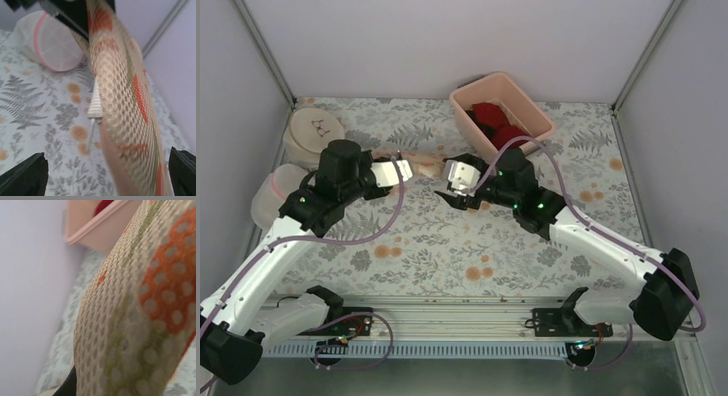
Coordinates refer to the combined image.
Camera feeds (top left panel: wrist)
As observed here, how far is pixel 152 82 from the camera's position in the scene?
740mm

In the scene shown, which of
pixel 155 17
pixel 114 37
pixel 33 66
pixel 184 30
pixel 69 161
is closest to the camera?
pixel 114 37

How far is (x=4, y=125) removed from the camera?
36.0 cm

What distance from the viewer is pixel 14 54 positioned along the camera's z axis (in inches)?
19.56

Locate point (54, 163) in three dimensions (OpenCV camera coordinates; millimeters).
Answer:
(-85, 130, 352)

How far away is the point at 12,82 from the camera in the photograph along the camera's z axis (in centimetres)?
43.4

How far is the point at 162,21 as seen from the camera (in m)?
0.704

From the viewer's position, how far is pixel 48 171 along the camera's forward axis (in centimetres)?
33.8

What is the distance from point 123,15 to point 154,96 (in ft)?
1.081

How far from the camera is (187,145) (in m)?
0.568

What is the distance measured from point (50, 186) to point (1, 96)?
22.2cm

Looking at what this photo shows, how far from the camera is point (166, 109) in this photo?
2.128 ft

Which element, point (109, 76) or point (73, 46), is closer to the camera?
point (109, 76)

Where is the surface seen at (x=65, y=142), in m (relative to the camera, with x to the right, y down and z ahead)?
(-0.070, 0.100, 0.391)

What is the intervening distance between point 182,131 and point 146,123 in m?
0.587

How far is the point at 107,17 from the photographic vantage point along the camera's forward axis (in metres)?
0.104

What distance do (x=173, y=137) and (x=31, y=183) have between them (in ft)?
1.862

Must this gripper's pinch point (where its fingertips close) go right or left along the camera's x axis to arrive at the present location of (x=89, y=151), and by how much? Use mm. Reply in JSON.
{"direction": "left", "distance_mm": 27}

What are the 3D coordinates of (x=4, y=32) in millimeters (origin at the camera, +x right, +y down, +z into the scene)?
(-278, -196, 537)

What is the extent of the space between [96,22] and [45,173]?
0.090 m

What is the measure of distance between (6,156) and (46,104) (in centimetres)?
14.7

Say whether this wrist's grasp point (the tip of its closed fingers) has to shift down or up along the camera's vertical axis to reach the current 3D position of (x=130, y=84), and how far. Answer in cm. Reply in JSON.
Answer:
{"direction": "up", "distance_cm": 4.2}

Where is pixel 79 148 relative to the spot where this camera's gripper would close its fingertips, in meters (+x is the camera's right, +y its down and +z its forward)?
(-0.048, 0.080, 0.302)

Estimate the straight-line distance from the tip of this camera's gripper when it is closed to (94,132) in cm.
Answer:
35.4

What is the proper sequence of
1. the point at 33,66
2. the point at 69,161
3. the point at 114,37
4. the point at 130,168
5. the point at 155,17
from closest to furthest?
1. the point at 130,168
2. the point at 114,37
3. the point at 69,161
4. the point at 33,66
5. the point at 155,17

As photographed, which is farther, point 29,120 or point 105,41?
point 29,120
